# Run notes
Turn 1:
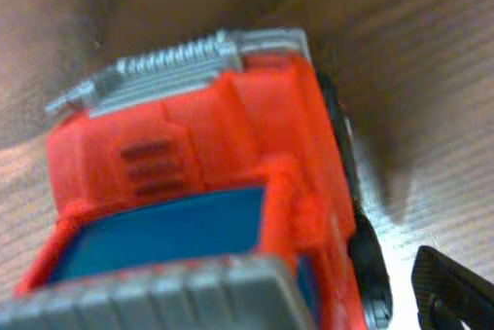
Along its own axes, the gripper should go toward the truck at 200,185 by 1 centimeter to the left and 4 centimeters up.
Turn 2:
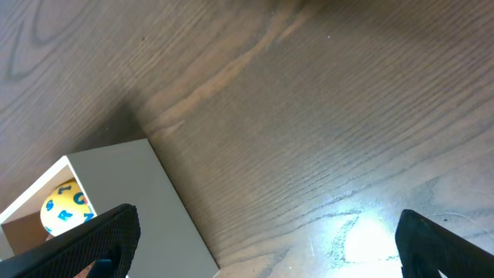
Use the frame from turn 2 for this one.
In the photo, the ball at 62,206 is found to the left of the gripper.
